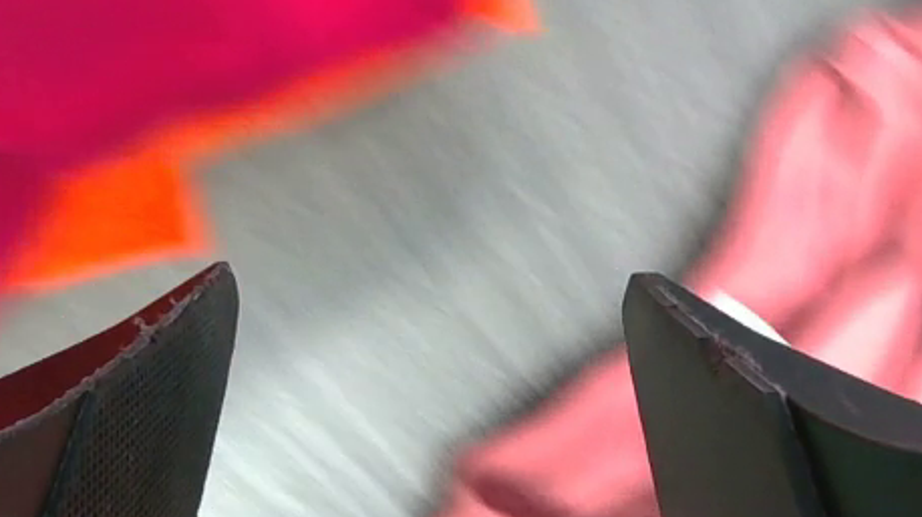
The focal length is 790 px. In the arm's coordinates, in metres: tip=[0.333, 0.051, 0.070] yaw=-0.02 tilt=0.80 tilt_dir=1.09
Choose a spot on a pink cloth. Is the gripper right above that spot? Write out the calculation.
Pink cloth: pixel (910, 228)
Spot straight below the gripper: (345, 229)
Offset right in the image ≈ 0.214 m
Offset up in the image ≈ -0.020 m
Image right, in the arm's axes = (cos(yaw), sin(yaw)) = (cos(-0.02), sin(-0.02)) = (1.000, -0.020)
Image up, in the arm's axes = (-sin(yaw), cos(yaw)) = (0.020, 1.000)
Move = offset right * image right + offset up * image up = 0.214 * (1.000, -0.020) + (-0.020) * (0.020, 1.000) = (0.214, -0.024) m
New position = tip + move = (0.333, 0.051) + (0.214, -0.024) = (0.547, 0.027) m
Length of the move = sqrt(0.214^2 + (-0.024)^2) = 0.215 m
Lined up (within 0.02 m)? 0.215 >= 0.02, so no
